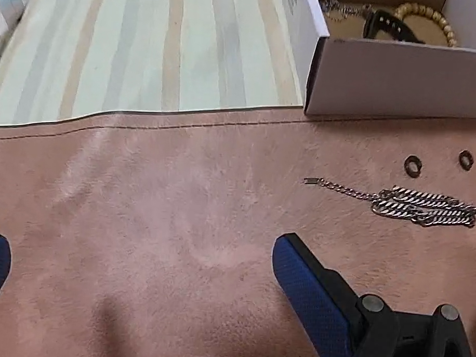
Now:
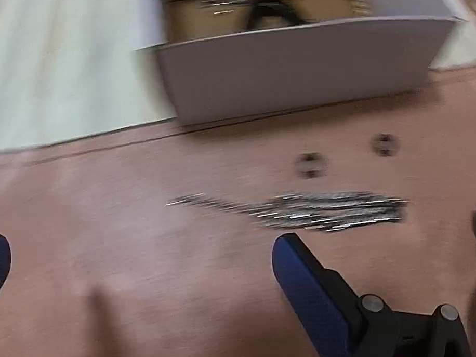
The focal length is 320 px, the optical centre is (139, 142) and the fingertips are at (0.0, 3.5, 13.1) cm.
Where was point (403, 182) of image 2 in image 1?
out of view
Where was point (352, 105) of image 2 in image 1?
[443, 121]
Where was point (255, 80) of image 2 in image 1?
[387, 85]
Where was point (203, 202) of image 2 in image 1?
[328, 185]
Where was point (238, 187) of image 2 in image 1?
[356, 176]
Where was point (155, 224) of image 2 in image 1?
[286, 200]
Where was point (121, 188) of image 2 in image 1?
[255, 163]
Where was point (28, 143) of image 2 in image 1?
[154, 108]
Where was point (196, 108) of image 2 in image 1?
[330, 100]
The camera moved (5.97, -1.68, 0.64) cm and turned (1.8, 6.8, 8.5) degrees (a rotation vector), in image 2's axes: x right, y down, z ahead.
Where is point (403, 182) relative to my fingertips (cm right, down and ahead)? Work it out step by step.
Same point in image 1: out of view, so can't triangulate
Estimated depth ~ 13.9 cm
Right of the camera ~ 15.6 cm
Down from the camera ~ 2.4 cm
Offset = (right, down, depth) - fingertips = (15.6, 2.4, 13.9) - (0.0, 3.5, 13.1) = (15.6, -1.1, 0.8) cm
Between the fingers? no
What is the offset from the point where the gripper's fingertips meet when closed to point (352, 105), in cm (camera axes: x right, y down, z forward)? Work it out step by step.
Same point in image 1: (443, 121)
Lens distortion: too large to triangulate
Estimated depth ~ 16.8 cm
Right of the camera ~ 13.5 cm
Down from the camera ~ -2.4 cm
Offset = (right, down, depth) - fingertips = (13.5, -2.4, 16.8) - (0.0, 3.5, 13.1) = (13.5, -5.9, 3.7) cm
Between the fingers? no
